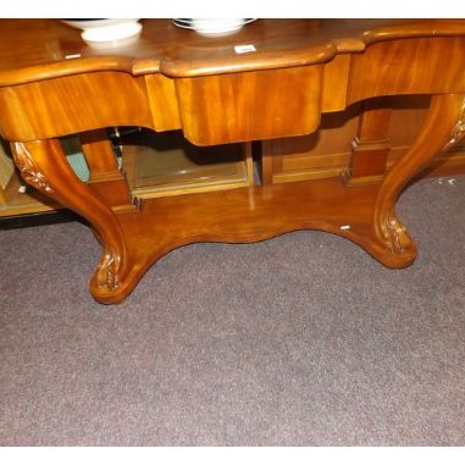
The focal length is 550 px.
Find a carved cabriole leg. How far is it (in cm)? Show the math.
Pixel: (411, 164)
Endpoints: (377, 258), (457, 94)
Size in the image = √((457 - 377)² + (258 - 94)²) = 182 px
True size ≈ 52.3 cm
Distance from the camera = focal length × true size / size in the image = 550 × 52.3 / 182 = 158.0 cm
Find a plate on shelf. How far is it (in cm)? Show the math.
Pixel: (212, 25)
Endpoints: (173, 23), (254, 20)
Size in the image = √((254 - 173)² + (23 - 20)²) = 81 px
True size ≈ 19.2 cm
Distance from the camera = focal length × true size / size in the image = 550 × 19.2 / 81 = 130.4 cm
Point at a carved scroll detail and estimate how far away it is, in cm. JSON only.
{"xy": [464, 118], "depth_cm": 149.1}
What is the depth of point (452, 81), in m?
1.40
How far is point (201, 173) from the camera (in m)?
2.14
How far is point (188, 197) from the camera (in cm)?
208.1
